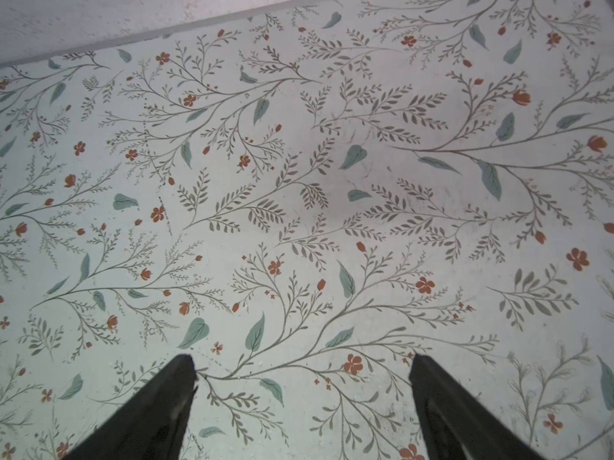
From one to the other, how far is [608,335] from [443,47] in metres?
0.289

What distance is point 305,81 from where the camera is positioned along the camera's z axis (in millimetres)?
291

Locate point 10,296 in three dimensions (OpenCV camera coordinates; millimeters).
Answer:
(-326, 68, 280)

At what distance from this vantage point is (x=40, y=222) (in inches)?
11.61

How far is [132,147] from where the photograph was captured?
301mm

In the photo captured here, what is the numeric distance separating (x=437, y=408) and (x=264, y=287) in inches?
7.43

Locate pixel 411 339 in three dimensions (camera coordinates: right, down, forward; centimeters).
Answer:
(9.0, 8.9, 22.6)

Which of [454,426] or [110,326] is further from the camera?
[110,326]

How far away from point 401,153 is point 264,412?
260mm

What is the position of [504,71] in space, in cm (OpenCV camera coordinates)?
(20.4, -15.4, 26.4)

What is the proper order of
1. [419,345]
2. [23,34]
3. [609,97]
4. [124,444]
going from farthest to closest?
1. [23,34]
2. [609,97]
3. [419,345]
4. [124,444]

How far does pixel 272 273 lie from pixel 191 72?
256 mm

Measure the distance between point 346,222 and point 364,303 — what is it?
73mm

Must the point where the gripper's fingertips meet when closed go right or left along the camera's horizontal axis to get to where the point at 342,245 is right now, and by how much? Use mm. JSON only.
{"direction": "right", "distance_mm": 37}

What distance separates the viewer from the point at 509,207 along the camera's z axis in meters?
0.237

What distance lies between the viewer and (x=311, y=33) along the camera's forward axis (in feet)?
0.994

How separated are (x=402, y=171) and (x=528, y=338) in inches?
6.63

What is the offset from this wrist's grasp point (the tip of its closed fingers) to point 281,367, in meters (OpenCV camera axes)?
(-0.021, 0.067, 0.139)

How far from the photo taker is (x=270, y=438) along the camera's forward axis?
224 millimetres

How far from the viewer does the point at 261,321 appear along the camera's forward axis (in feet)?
0.801

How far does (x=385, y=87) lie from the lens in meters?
0.277

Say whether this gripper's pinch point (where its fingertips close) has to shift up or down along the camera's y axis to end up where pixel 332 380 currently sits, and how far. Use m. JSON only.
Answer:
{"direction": "down", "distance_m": 0.074}

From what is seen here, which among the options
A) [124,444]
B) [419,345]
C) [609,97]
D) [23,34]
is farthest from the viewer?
[23,34]

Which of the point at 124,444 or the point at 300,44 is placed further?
the point at 300,44

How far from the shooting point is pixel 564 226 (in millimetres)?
229

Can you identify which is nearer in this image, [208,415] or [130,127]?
[208,415]

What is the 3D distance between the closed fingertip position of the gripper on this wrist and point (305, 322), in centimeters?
14.7
